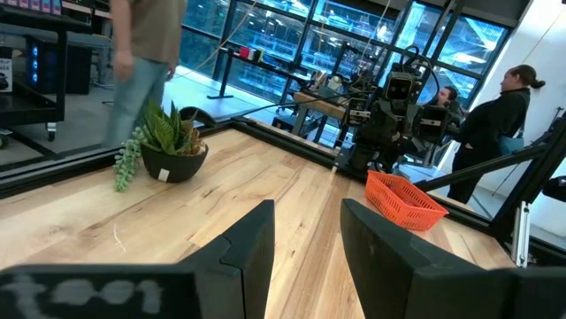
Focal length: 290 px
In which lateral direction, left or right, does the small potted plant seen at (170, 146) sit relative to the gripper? From the hand's current position, the small potted plant seen at (170, 146) is to the left.
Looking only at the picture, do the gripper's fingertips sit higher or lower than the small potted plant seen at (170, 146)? The gripper's fingertips are lower in the picture.
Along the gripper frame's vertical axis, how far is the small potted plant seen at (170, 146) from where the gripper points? The TCP, moving up or down in the gripper frame to center on the small potted plant seen at (170, 146), needs to go 0.063 meters down.
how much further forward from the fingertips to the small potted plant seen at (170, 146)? In the gripper's forward direction, the gap from the tips to the small potted plant seen at (170, 146) measures 0.295 meters.
